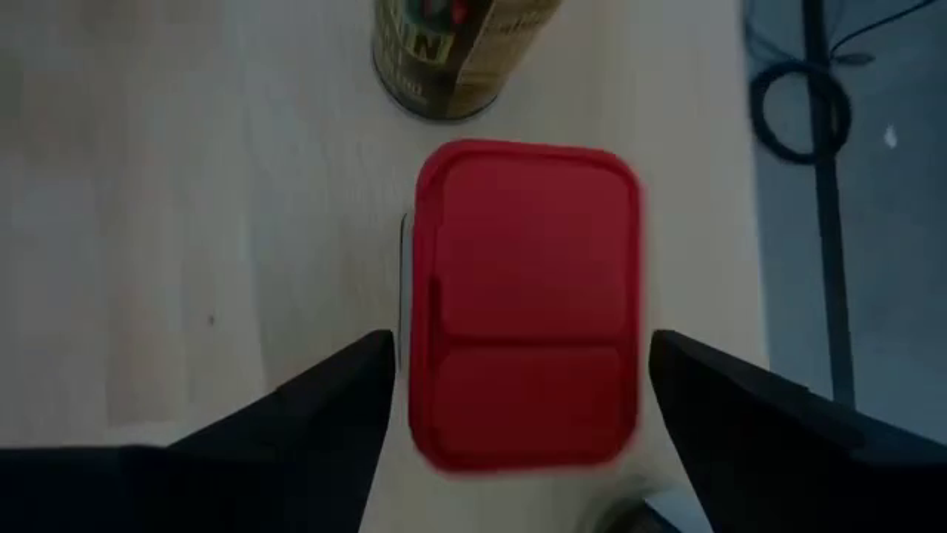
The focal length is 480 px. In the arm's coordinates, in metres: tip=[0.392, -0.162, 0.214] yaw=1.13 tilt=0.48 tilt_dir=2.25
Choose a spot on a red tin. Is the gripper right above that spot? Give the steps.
Red tin: pixel (527, 296)
Spot straight below the gripper: (525, 350)
Error right in the picture ≈ -0.003 m
Error up in the picture ≈ 0.012 m
Picture right, in the arm's axes = (cos(yaw), sin(yaw)) = (cos(1.13), sin(1.13)) = (0.427, 0.904)
Picture up, in the arm's axes = (-sin(yaw), cos(yaw)) = (-0.904, 0.427)
Move = error right × picture right + error up × picture up = -0.003 × (0.427, 0.904) + 0.012 × (-0.904, 0.427) = (-0.012, 0.002) m
Target = tip + move = (0.392, -0.162) + (-0.012, 0.002) = (0.380, -0.160) m
Length of the move = √((-0.012)² + 0.002²) = 0.012 m
Lined up (within 0.02 m)? 0.012 < 0.02, so yes
